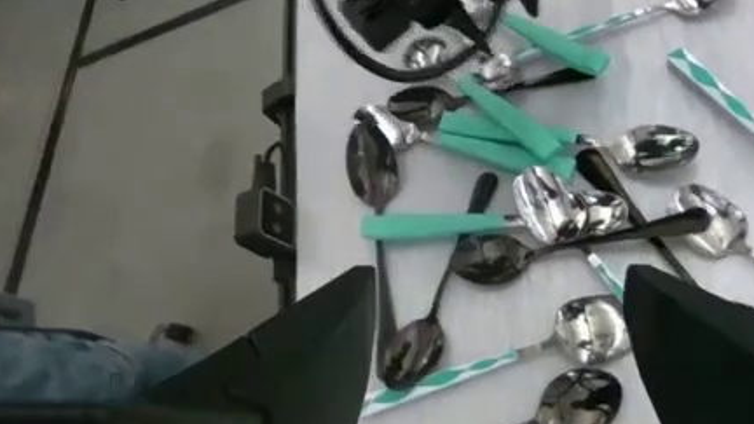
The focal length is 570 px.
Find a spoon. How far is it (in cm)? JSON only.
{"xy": [723, 241], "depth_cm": 34.6}
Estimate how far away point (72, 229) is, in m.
1.886
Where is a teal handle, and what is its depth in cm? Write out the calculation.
Position in the image: (393, 227)
Endpoints: (362, 226), (512, 226)
Apparent size = 512 − 362 = 150 px
True size ≈ 11.5 cm
Distance = focal length × true size / apparent size = 570 × 11.5 / 150 = 43.7 cm
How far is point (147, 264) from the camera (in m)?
1.692
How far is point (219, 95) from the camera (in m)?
1.896
